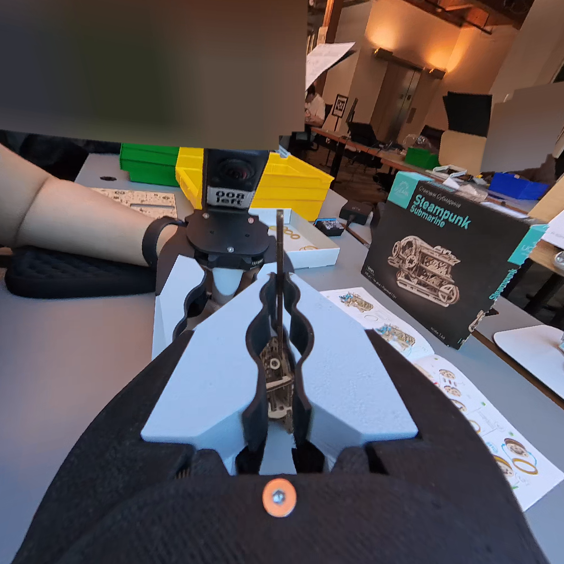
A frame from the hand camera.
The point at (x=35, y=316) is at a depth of 11.7 inches.
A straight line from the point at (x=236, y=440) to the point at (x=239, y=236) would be 8.1 inches long.
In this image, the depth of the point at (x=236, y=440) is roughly 2.7 inches.
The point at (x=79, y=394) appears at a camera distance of 9.2 inches.
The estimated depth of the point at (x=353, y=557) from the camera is 1.6 inches.
